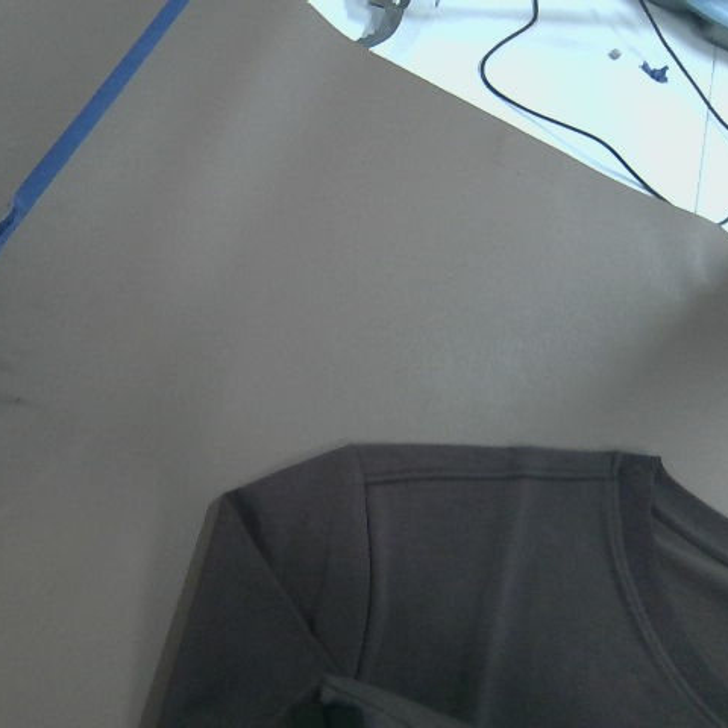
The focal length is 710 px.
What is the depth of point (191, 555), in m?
0.276
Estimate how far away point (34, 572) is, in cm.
25.9
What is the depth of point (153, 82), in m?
0.365
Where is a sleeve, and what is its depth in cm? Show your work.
Location: (276, 618)
Endpoints: (200, 574), (365, 613)
Span in the image = √((365 − 200)² + (613 − 574)²) = 170 px
Physical span ≈ 6.8 cm
Distance from the camera = focal length × physical span / span in the image = 710 × 6.8 / 170 = 28.4 cm
